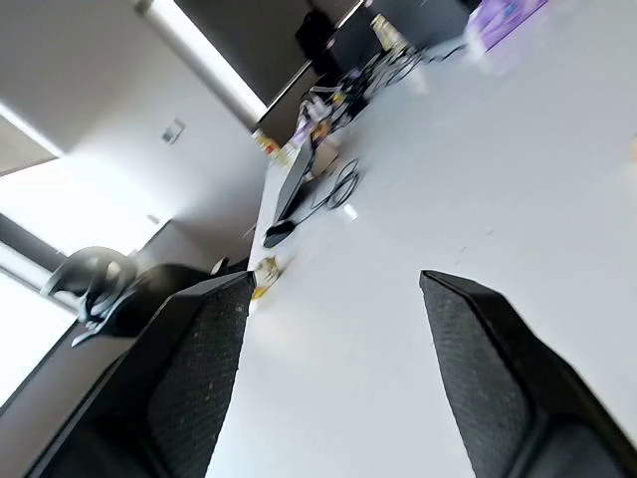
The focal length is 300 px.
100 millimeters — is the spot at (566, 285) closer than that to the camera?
no
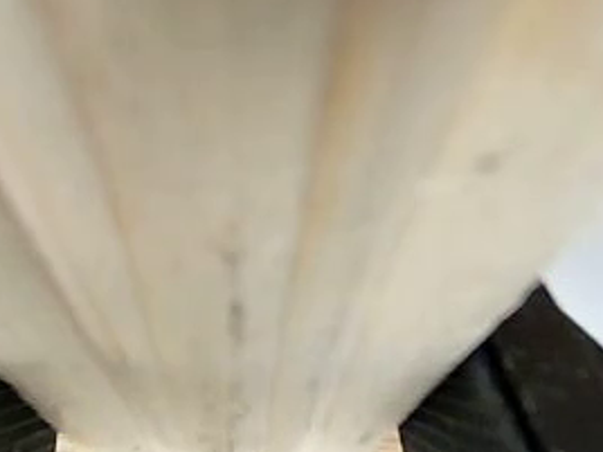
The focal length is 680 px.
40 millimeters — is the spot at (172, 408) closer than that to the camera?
no
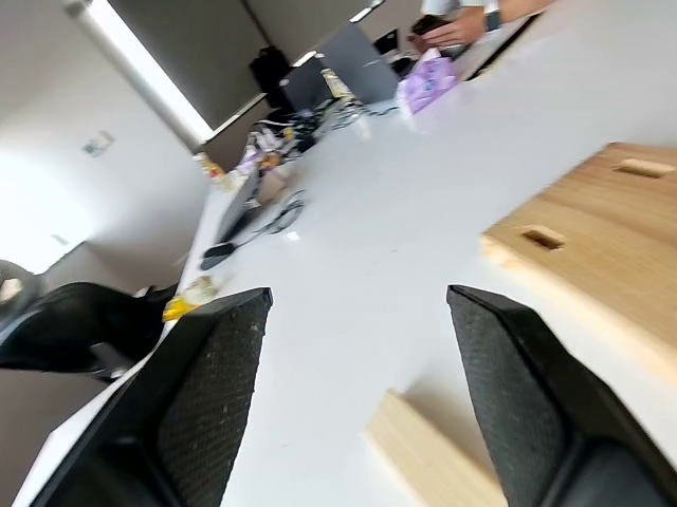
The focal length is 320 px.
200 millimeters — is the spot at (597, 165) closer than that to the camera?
no
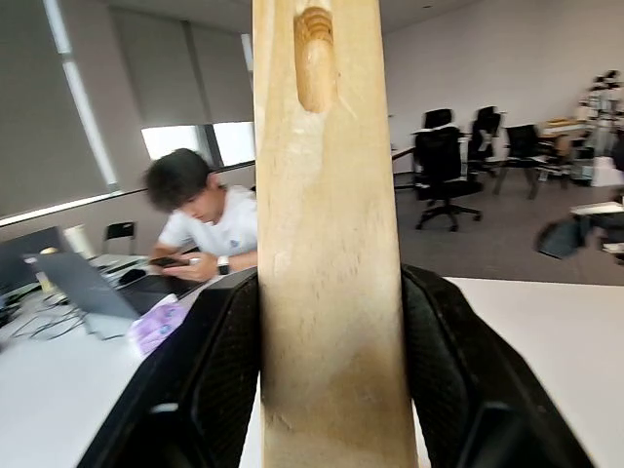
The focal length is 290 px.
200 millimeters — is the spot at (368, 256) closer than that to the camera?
yes
